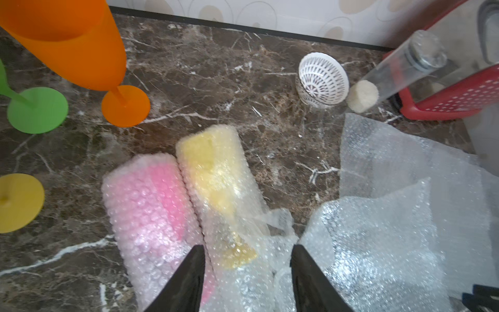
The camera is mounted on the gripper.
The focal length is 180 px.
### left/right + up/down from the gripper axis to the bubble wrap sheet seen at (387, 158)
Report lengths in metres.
You'd move 0.317 metres right and 0.096 metres down.

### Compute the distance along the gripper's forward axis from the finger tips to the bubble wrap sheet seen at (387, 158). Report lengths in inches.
Something like 11.3 inches.

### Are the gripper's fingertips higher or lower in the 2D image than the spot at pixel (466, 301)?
The gripper's fingertips are higher in the 2D image.

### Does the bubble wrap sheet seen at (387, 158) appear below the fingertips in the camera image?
No.

